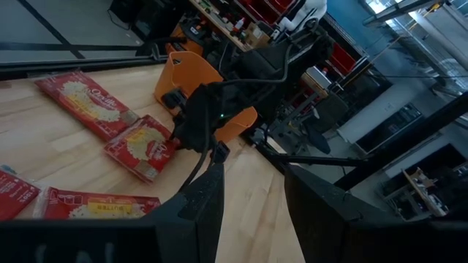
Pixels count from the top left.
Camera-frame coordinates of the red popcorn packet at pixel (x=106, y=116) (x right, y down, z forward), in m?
(-0.249, -0.033, 0.454)
